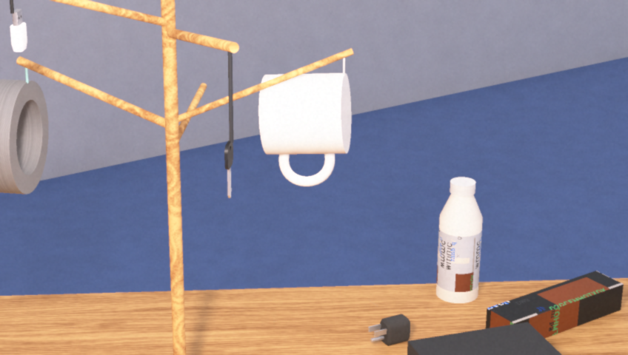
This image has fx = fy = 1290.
Given the USB stick at 18,32 and the box at 560,305, return the one farther from the camera. -> The box.
How far away from the viewer does the mug at 306,120 sit? No need to be exact. -> Approx. 122 cm.
Please report the distance between the lens and the plug at 392,330. No need to be exact. -> Approx. 146 cm.
What's the spatial distance between the plug at 392,330 and the box at 560,305? No need to be exact. -> Approx. 20 cm.
depth of the surface at 498,306
No need to be exact. -> Approx. 148 cm.
how far away is the mug at 306,120 from the USB stick at 18,32
No need to be exact. -> Approx. 29 cm.
Find the distance between the surface at 560,327 and the camera. No need to be exact. -> Approx. 150 cm.
I want the one farther from the camera, the surface at 491,353 or the surface at 455,259. -> The surface at 455,259.
